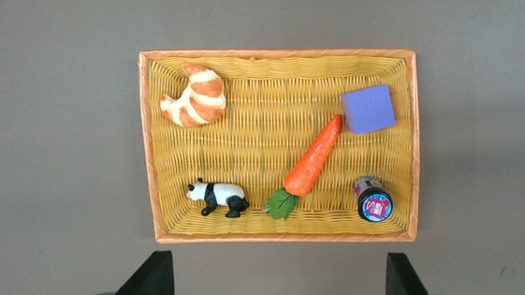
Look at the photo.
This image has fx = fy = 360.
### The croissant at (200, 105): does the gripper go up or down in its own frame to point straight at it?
In the end effector's frame, the vertical direction toward the croissant at (200, 105) is up.

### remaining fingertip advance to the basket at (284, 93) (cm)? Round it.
The approach-axis offset between the TCP and the basket at (284, 93) is 42 cm.

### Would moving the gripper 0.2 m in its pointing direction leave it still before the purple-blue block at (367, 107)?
yes

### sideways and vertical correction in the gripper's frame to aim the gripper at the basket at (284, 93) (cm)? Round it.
The in-plane displacement from the gripper axis to the basket at (284, 93) amounts to 2 cm left and 10 cm up.

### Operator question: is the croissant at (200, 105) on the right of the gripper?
no

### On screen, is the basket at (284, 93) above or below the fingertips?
The basket at (284, 93) appears above the fingertips in the picture.

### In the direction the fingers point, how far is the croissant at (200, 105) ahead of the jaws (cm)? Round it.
Depth-wise, along the approach, the croissant at (200, 105) lies in front of the fingers by 37 cm.

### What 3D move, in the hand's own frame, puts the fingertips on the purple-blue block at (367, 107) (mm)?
Using the gripper's own axes, the move from the fingertips to the purple-blue block at (367, 107) is 102 mm right, 73 mm up and 359 mm forward.

